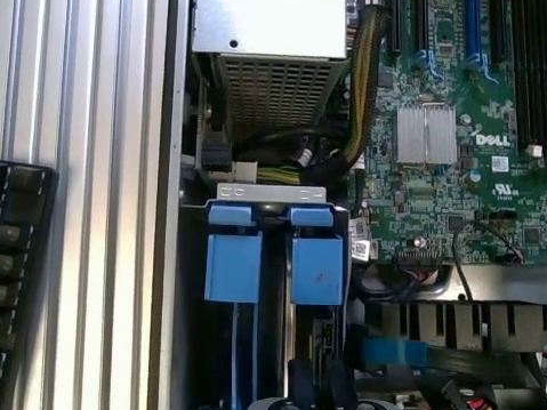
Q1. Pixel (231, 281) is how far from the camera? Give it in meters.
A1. 0.176

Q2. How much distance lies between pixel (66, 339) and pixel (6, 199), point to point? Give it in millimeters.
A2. 107

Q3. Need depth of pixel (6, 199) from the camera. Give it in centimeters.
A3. 30.2

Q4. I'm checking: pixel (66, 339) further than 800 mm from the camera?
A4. Nope

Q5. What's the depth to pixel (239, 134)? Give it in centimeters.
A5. 26.7

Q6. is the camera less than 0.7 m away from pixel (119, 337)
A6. Yep

